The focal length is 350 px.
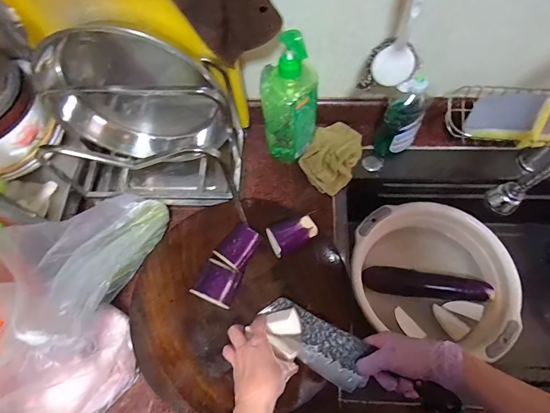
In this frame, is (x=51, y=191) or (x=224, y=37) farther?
(x=51, y=191)

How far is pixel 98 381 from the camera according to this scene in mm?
502

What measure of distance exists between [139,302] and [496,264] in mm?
662

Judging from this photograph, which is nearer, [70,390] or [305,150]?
[70,390]

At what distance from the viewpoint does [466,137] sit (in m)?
0.574

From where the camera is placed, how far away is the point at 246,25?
45.9 centimetres

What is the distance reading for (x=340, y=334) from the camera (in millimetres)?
505

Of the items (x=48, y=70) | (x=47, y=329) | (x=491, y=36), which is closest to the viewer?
(x=47, y=329)

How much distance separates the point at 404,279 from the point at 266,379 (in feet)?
1.367

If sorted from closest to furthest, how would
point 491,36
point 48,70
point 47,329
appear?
point 47,329 < point 48,70 < point 491,36

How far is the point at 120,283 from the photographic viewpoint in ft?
1.952

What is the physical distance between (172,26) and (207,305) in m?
0.419

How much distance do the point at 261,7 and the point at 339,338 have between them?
0.456m

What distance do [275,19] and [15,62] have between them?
1.388 ft

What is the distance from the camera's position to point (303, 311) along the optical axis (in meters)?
0.525

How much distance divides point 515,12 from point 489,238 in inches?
15.51

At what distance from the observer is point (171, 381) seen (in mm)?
519

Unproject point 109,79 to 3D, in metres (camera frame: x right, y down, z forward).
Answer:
(-0.356, -0.273, 0.763)

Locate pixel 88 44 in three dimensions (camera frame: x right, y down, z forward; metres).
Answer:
(-0.381, -0.330, 0.724)

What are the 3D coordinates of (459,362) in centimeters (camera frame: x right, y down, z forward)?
(22.2, 18.7, 42.7)

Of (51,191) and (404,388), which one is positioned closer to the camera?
(404,388)

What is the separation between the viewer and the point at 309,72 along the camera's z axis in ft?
1.813

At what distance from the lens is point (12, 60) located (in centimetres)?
56.5
